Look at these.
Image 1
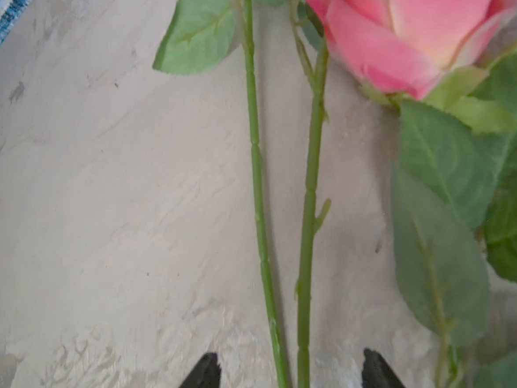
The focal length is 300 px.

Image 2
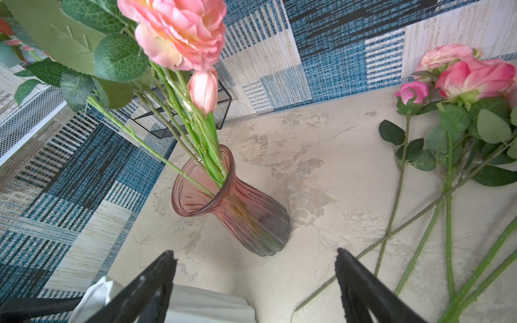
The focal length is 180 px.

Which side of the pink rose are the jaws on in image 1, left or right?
left
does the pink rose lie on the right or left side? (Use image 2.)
left
